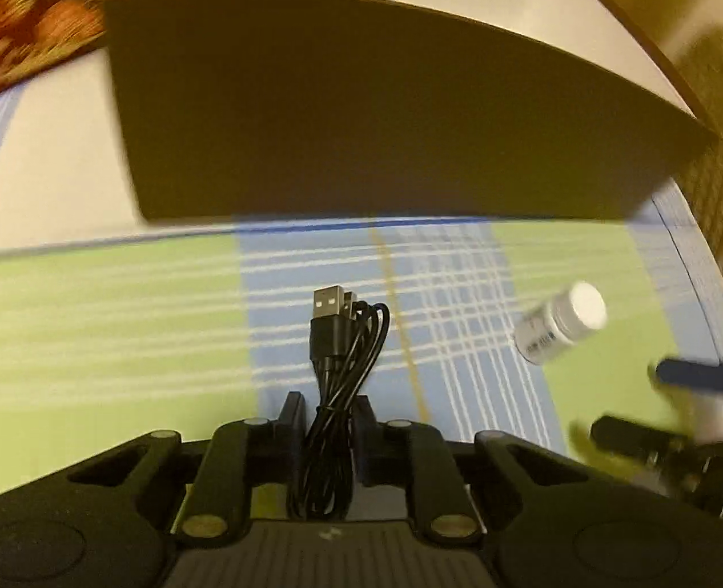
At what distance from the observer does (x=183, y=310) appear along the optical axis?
178 mm

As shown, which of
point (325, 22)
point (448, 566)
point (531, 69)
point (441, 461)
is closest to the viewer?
point (448, 566)

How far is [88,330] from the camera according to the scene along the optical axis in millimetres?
160

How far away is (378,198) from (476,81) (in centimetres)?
8.0

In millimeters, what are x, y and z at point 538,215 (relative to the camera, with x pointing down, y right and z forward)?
(-51, 114, 252)

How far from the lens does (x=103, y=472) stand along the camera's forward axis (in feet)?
0.234

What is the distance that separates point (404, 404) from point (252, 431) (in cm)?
10.2

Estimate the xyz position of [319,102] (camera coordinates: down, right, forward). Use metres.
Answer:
(-0.067, -0.014, 0.137)

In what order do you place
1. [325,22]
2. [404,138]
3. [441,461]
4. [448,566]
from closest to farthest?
1. [448,566]
2. [441,461]
3. [325,22]
4. [404,138]

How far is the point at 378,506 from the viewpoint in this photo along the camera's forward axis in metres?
0.156

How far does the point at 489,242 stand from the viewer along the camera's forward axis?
0.805ft

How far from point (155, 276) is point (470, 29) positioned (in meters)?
0.165

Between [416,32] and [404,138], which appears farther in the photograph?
[404,138]

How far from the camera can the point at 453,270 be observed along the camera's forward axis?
22.9 centimetres

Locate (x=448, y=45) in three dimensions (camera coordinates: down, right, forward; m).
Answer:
(-0.081, 0.029, 0.119)

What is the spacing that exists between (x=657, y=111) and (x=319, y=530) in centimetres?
22.4

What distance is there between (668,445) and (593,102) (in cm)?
15.6

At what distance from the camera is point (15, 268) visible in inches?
6.22

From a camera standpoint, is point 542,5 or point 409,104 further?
point 542,5

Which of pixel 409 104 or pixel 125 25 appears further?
pixel 409 104

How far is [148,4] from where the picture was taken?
3.28 inches

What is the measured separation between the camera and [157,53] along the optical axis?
0.328 ft

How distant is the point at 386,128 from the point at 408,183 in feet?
0.144
